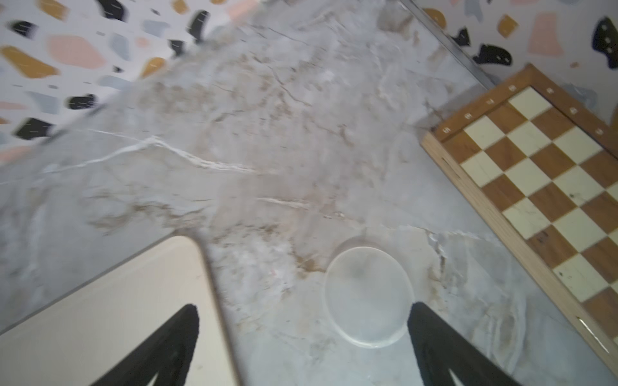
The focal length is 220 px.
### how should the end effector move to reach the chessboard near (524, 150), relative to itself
right by 0.199 m, up by 0.031 m, forward by 0.130 m

